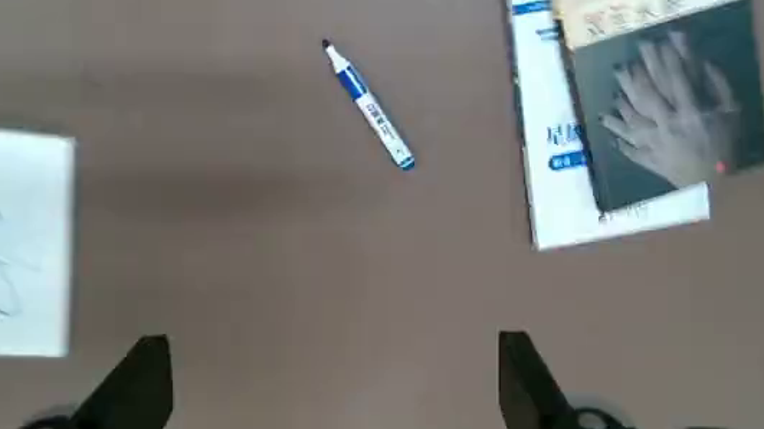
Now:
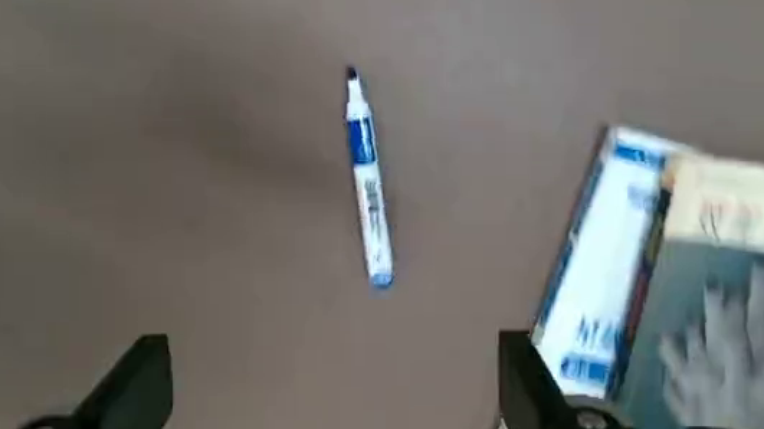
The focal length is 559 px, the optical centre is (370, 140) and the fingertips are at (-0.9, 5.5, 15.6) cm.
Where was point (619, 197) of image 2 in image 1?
[532, 40]
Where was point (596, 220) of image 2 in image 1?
[524, 62]
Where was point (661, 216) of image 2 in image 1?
[562, 39]
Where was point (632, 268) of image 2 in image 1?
[563, 81]
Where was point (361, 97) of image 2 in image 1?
[339, 55]
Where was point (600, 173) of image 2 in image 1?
[512, 30]
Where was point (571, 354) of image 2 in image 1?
[553, 155]
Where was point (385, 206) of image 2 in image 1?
[387, 117]
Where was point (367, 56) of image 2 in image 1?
[331, 27]
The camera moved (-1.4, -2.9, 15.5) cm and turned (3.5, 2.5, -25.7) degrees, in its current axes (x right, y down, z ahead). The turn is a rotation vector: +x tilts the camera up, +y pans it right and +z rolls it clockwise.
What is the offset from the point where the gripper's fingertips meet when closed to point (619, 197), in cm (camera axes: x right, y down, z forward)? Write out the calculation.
Same point in image 1: (532, 40)
Lens distortion: small
Corrected for the turn = (532, 40) rotated by (-3.5, -2.5, 25.7) degrees = (525, 148)
Shift in x = 525 - 619 = -94 px
Pixels from centre = 525 - 370 = 155 px
Depth = (focal length × move right - pixels from centre × move ahead) / shift = (559 × (-1.4) - 155 × 15.5) / (-94) = (-782.6 - 2402.5) / (-94) = -3185.1 / (-94) = 33.9 cm
Right of the camera ≈ 15.2 cm
Down from the camera ≈ 3.5 cm
Offset = (right, down, depth) - fingertips = (15.2, 3.5, 33.9) - (-0.9, 5.5, 15.6) = (16.1, -2.0, 18.3) cm
If I closed now, would that point be between the fingertips? no
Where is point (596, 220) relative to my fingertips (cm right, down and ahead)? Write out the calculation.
Same point in image 1: (524, 62)
Lens distortion: small
Corrected for the turn = (524, 62) rotated by (-3.5, -2.5, 25.7) degrees = (509, 164)
Shift in x = 509 - 596 = -87 px
Pixels from centre = 509 - 370 = 139 px
Depth = (focal length × move right - pixels from centre × move ahead) / shift = (559 × (-1.4) - 139 × 15.5) / (-87) = (-782.6 - 2154.5) / (-87) = -2937.1 / (-87) = 33.8 cm
Right of the camera = (x - centre x) × depth / focal length = (596 - 370) × 33.8 / 559 = 13.7 cm
Down from the camera = (y - centre y) × depth / focal length = (220 - 140) × 33.8 / 559 = 4.8 cm
Offset = (right, down, depth) - fingertips = (13.7, 4.8, 33.8) - (-0.9, 5.5, 15.6) = (14.6, -0.7, 18.2) cm
If I closed now, would that point be between the fingertips? no
